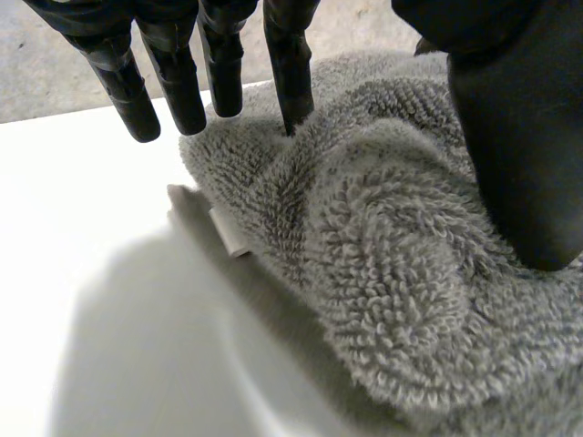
Distance of the spot at pixel (158, 364) relative to the spot at pixel (335, 47)? I need it in cm.
73.0
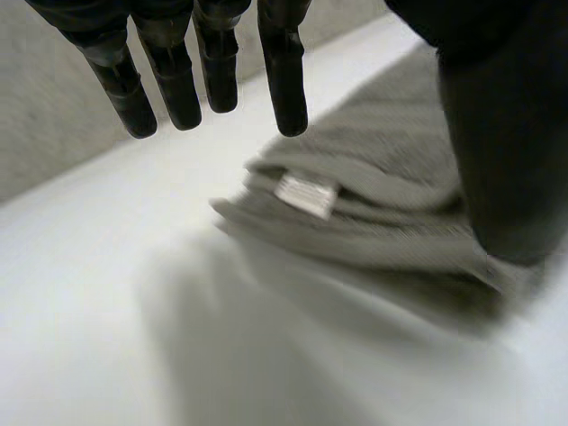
Distance of the spot at pixel (23, 269) relative to the spot at pixel (132, 307)? I need it in cm.
18.4
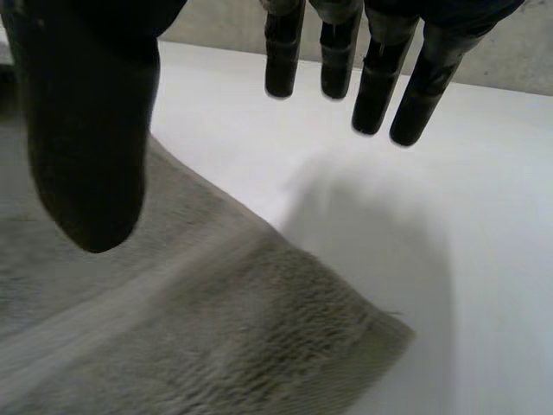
Distance of the spot at pixel (498, 50) relative to the spot at pixel (259, 41)? I need it in cm.
37.2
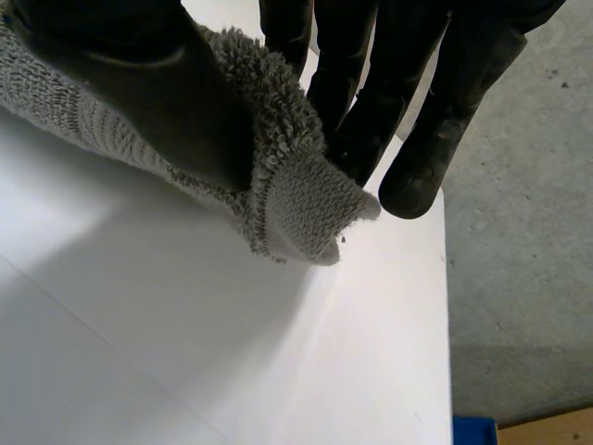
Distance of the spot at pixel (560, 227) relative to the spot at pixel (544, 222)? I need it in cm.
2.5
